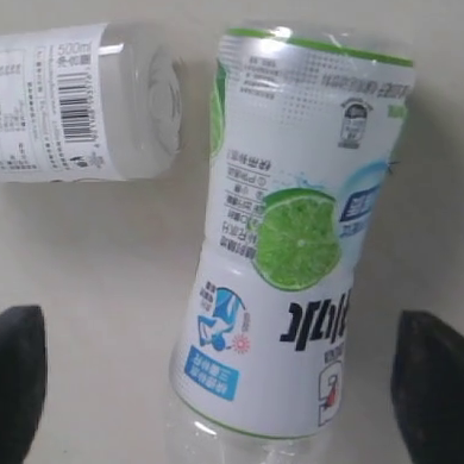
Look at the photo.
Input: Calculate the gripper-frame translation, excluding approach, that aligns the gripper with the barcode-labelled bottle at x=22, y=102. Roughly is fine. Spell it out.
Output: left three inches, then up one inch
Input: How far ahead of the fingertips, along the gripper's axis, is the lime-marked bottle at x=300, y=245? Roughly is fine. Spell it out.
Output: three inches
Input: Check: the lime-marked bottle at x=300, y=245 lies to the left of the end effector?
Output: nope
